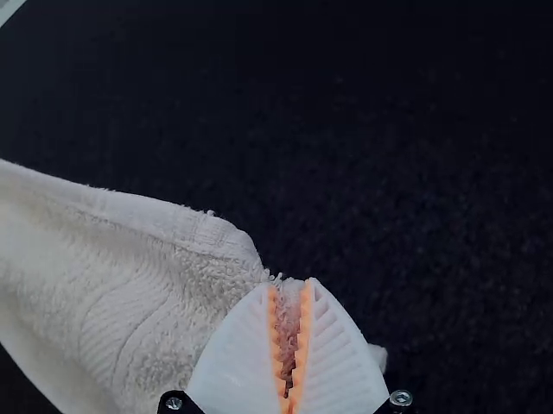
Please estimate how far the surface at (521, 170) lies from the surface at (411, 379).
about 11.5 centimeters

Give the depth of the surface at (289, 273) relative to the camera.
about 21.7 centimeters

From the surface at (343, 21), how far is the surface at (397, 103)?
about 9.2 centimeters

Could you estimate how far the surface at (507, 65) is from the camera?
about 24.5 centimeters

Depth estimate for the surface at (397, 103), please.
about 25.1 centimeters

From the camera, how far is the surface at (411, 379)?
about 17.6 centimeters

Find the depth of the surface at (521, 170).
about 20.8 centimeters

